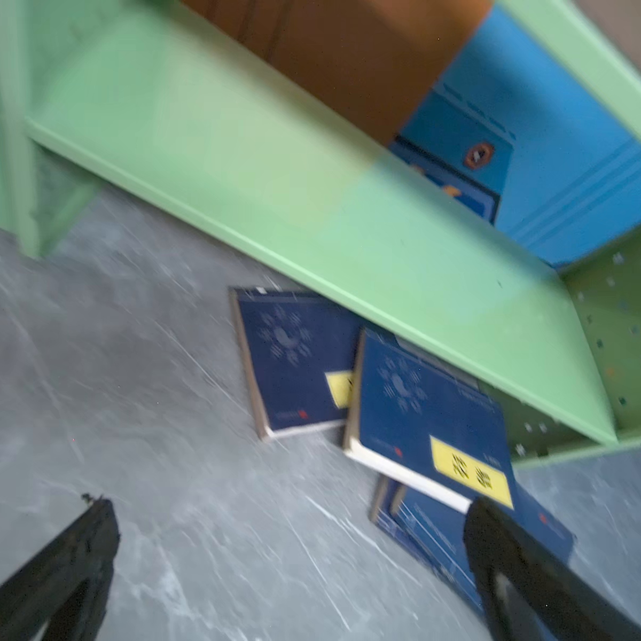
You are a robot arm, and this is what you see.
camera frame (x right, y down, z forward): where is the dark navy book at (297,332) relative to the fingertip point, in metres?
0.004, -0.034, 0.255

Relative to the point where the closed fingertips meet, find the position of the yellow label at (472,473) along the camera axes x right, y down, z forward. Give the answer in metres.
0.168, 0.088, 0.242

